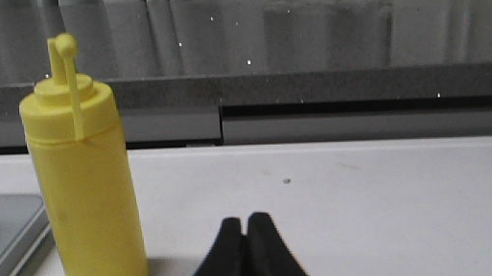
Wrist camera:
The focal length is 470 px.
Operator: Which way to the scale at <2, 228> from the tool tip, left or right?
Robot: Left.
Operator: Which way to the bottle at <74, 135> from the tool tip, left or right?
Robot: Left.
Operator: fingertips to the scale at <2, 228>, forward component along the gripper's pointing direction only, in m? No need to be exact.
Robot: 0.25 m.
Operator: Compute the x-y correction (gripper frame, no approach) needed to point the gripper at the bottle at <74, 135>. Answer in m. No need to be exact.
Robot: Left: 0.11 m, down: 0.04 m.
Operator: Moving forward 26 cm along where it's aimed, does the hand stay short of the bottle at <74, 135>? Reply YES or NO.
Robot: NO.
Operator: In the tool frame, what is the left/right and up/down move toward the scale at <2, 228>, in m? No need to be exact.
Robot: Left: 0.21 m, down: 0.16 m.
